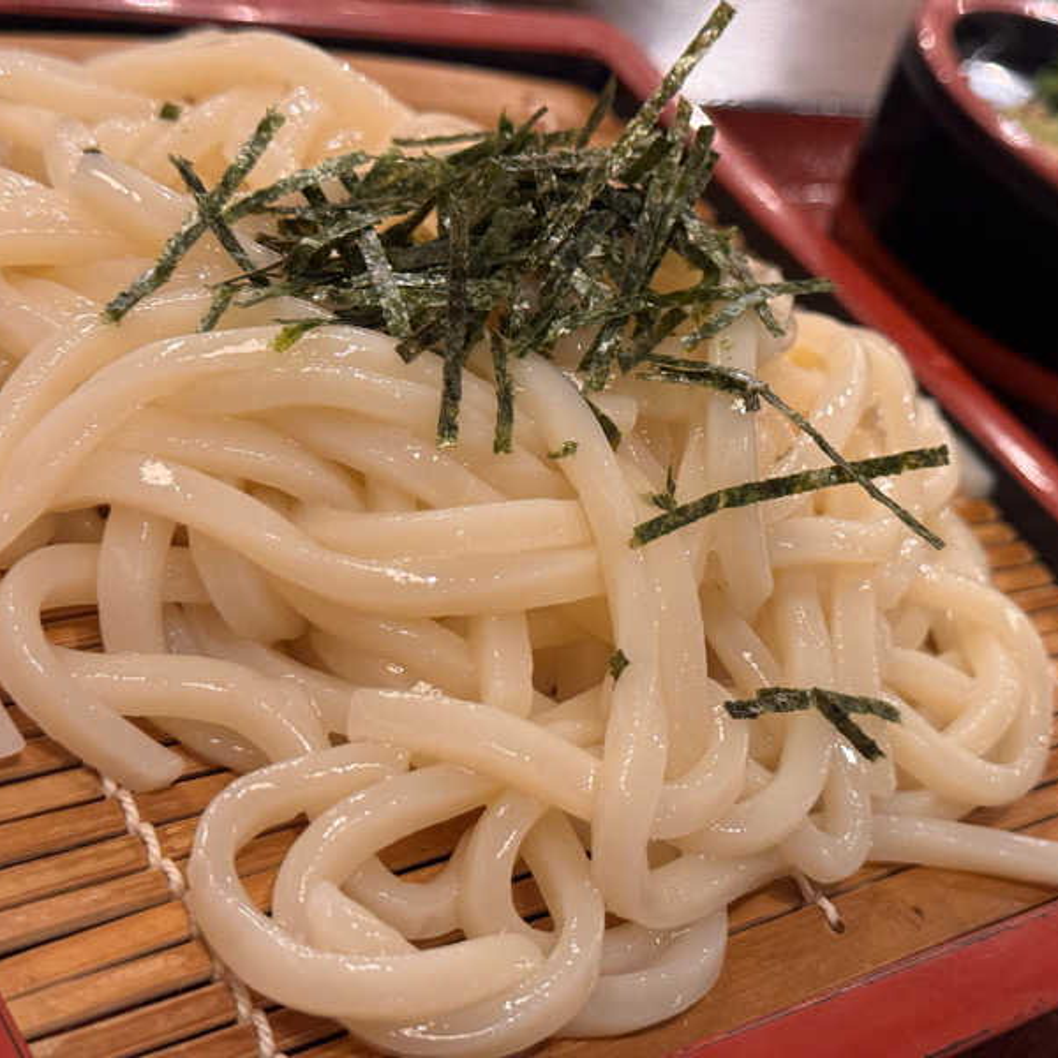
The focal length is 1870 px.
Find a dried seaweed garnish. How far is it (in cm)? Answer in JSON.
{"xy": [783, 487], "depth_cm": 22.5}
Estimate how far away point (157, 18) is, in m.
0.309
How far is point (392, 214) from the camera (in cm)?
23.6
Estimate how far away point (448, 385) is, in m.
0.220
